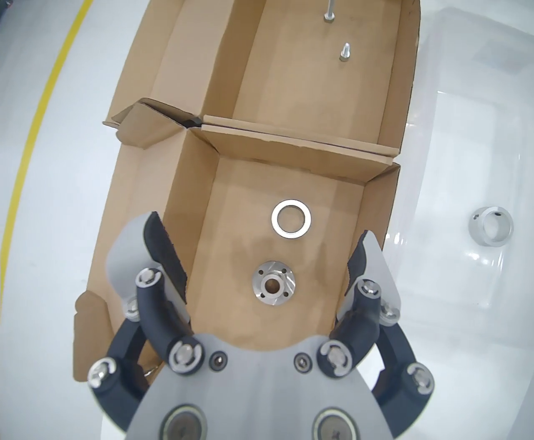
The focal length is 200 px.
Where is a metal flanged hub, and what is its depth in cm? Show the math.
Position in the image: (273, 280)
Edge pixels: (274, 261), (274, 305)
Apparent span = 305 - 261 = 44 px
Real span ≈ 5.6 cm
Depth = focal length * real span / apparent span = 200 * 5.6 / 44 = 25.5 cm
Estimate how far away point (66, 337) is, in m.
1.09
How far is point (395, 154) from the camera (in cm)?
18.7
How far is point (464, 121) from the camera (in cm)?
24.0
